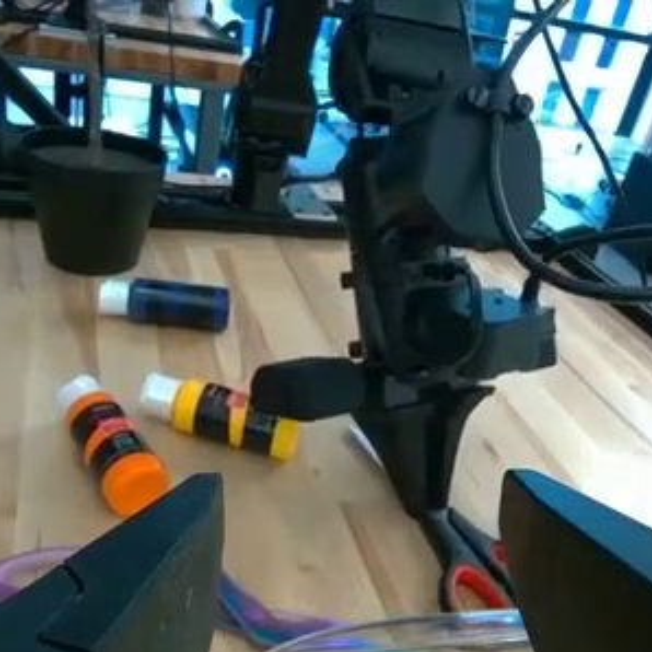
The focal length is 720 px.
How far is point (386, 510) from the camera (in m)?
0.425
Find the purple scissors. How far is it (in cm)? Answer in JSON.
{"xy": [268, 626], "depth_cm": 33.7}
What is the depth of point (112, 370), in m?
0.496
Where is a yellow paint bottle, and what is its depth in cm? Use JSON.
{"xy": [206, 408], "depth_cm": 43.3}
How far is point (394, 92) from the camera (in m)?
0.357
